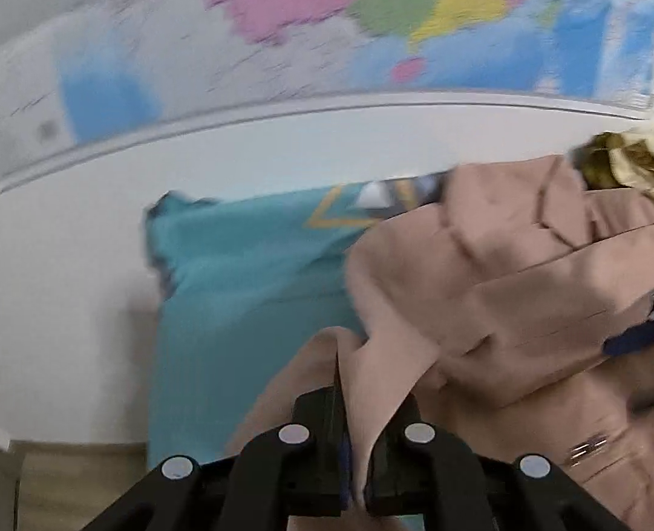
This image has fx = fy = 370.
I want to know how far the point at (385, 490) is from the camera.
0.070 m.
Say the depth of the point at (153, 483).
It's 0.063 m away.
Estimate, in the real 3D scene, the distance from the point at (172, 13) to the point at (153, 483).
0.350 m or so.
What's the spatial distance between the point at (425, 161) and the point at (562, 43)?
My estimate is 0.235 m.
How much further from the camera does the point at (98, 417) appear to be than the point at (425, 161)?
The point at (98, 417) is farther by 0.333 m.
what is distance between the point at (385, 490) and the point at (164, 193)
My estimate is 0.402 m.
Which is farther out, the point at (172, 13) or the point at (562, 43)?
I think the point at (562, 43).
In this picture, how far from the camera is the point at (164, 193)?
Roughly 0.394 m from the viewpoint.
